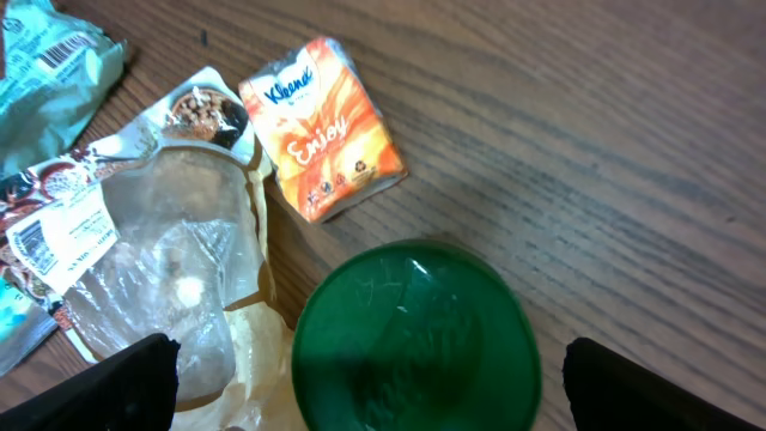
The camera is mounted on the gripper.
**Tell the distance of the fingers tips to the label at 62,238. Tell me briefly.**
I estimate 160 mm.

**I'm teleoperating. How do I nudge the gripper in its own frame to get to the pale green packet at 65,60? Tell me briefly.**
You'd move 168 mm left, 60 mm up and 146 mm forward.

